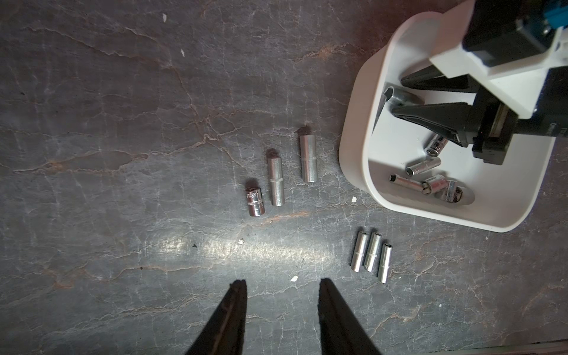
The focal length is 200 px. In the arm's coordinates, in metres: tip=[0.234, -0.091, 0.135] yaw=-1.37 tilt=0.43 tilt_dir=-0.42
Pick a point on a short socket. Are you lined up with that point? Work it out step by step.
Short socket: pixel (255, 202)
Spot straight below the gripper: (253, 214)
Offset right in the picture: about 0.002 m
Offset up in the picture: about 0.012 m
Picture right, in the arm's axes = (cos(yaw), sin(yaw)) = (cos(-1.37), sin(-1.37)) = (0.199, -0.980)
Picture up, in the arm's axes = (-sin(yaw), cos(yaw)) = (0.980, 0.199)
Move = offset right * picture right + offset up * picture up = 0.002 * (0.199, -0.980) + 0.012 * (0.980, 0.199) = (0.012, 0.000) m
Goal = tip + move = (0.234, -0.091) + (0.012, 0.000) = (0.246, -0.091) m
Distance to move = sqrt(0.012^2 + 0.000^2) = 0.012 m
Lined up (within 0.02 m)? 0.012 < 0.02, so yes
